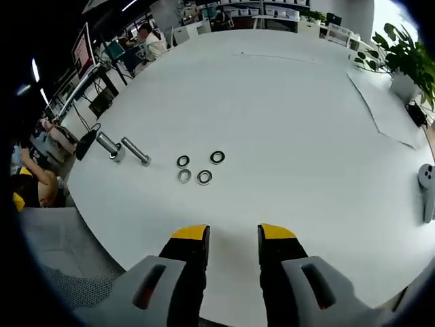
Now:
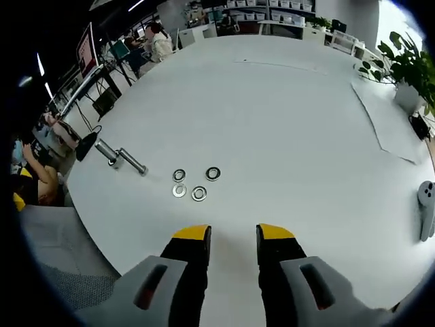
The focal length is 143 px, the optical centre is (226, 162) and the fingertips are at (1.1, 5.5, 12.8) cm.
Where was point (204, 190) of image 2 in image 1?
[209, 174]
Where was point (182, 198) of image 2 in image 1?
[187, 184]
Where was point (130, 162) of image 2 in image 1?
[132, 151]
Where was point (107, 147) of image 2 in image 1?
[109, 140]
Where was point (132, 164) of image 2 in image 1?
[135, 153]
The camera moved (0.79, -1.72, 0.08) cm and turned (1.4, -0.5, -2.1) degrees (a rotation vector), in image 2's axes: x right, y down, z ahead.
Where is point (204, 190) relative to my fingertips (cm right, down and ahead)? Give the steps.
In image 1: (209, 174)
Lens distortion: small
Without the rotation = (209, 174) rotated by (-1.4, 0.5, 2.1) degrees = (210, 177)
Disparity in y = 177 - 190 = -13 px
Pixels from centre = 177 - 162 = 15 px
Depth = (focal length * move down - pixels from centre * move ahead) / disparity = (143 * (-1.72) - 15 * 0.08) / (-13) = (-245.96 - 1.2) / (-13) = -247.16 / (-13) = 19.0 cm
Right of the camera = (x - centre x) * depth / focal length = (204 - 226) * 19.0 / 143 = -2.9 cm
Down from the camera = (y - centre y) * depth / focal length = (190 - 162) * 19.0 / 143 = 3.7 cm
Offset = (right, down, depth) - fingertips = (-2.9, 3.7, 19.0) - (1.1, 5.5, 12.8) = (-4.0, -1.8, 6.2) cm
Between the fingers? no
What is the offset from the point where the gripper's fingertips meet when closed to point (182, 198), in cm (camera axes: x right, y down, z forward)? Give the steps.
In image 1: (187, 184)
Lens distortion: too large to triangulate
Depth ≈ 18.1 cm
Right of the camera ≈ -5.9 cm
Down from the camera ≈ 4.9 cm
Offset = (right, down, depth) - fingertips = (-5.9, 4.9, 18.1) - (1.1, 5.5, 12.8) = (-7.0, -0.6, 5.3) cm
Between the fingers? no
